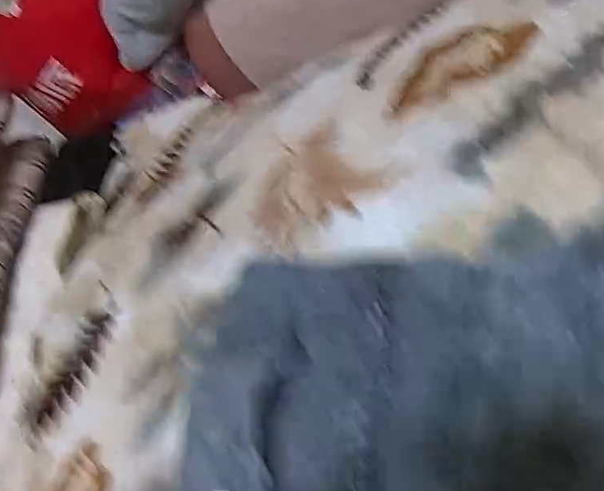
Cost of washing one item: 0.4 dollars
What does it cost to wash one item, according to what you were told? 0.4 dollars
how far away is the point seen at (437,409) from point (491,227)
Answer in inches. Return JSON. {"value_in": 4.7}
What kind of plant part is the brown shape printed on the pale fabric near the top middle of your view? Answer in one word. Leaf
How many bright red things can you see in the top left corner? Just one
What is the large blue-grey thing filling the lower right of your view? It is a piece of soft-looking blue-grey fabric.
